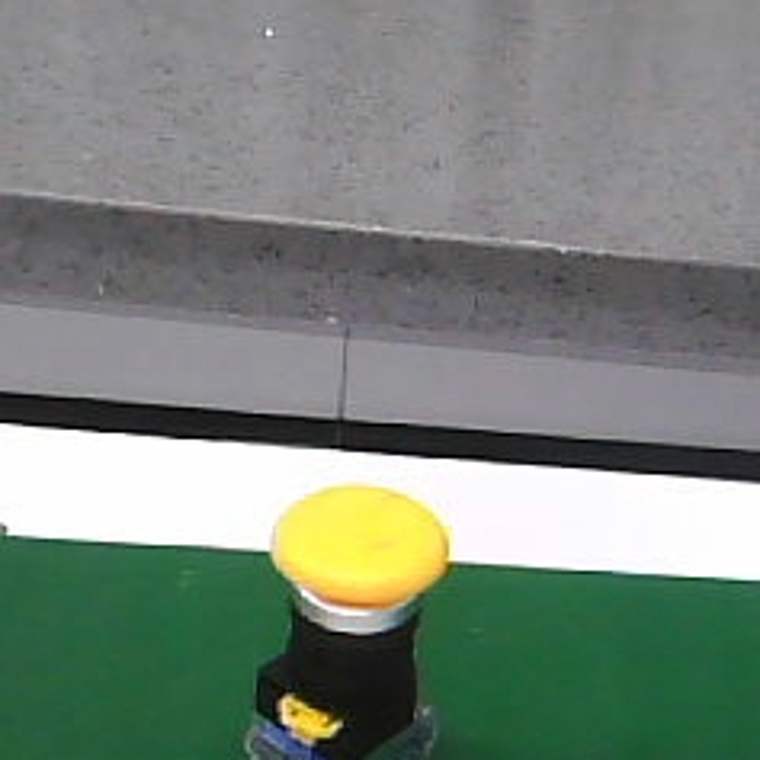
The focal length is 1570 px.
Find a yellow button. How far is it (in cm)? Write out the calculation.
Pixel: (354, 543)
Opposite edges: (274, 546), (447, 546)
Size in the image = 447 - 274 = 173 px
Physical size ~ 3.7 cm
Distance = focal length * physical size / size in the image = 1570 * 3.7 / 173 = 33.6 cm
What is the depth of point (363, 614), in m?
0.332
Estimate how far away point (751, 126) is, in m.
0.679
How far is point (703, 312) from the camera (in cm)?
57.8
